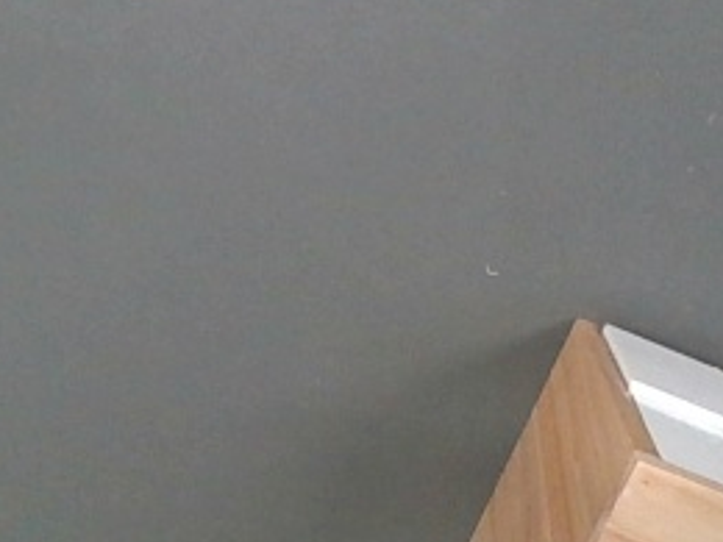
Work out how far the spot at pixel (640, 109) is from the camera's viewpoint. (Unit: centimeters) approx. 58.6 cm
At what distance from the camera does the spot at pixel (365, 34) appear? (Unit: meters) approx. 0.588 m
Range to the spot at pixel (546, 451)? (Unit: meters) approx. 0.559 m
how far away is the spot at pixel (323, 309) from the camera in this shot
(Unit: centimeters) approx. 62.3 cm
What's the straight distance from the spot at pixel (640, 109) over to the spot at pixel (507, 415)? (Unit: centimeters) approx. 19.1 cm
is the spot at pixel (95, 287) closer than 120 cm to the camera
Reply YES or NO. YES
